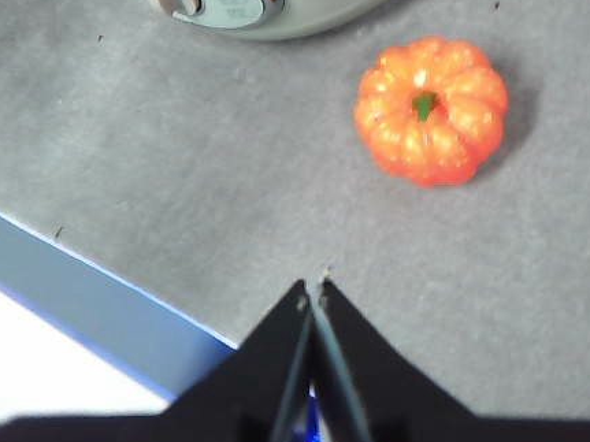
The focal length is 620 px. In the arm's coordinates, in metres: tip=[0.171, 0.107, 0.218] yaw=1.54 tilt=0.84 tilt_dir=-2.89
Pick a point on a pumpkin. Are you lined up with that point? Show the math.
Pumpkin: pixel (433, 111)
Going straight down, the gripper lands at: (432, 388)
Gap right in the image: about 0.016 m
Gap up in the image: about 0.132 m
Image right, in the arm's axes = (cos(yaw), sin(yaw)) = (cos(1.54), sin(1.54)) = (0.031, 1.000)
Image up, in the arm's axes = (-sin(yaw), cos(yaw)) = (-1.000, 0.031)
Move = gap right * image right + gap up * image up = 0.016 * (0.031, 1.000) + 0.132 * (-1.000, 0.031) = (-0.132, 0.020) m
New position = tip + move = (0.171, 0.107) + (-0.132, 0.020) = (0.039, 0.127) m
Length of the move = sqrt((-0.132)^2 + 0.020^2) = 0.134 m
Lined up (within 0.02 m)? 0.134 >= 0.02, so no
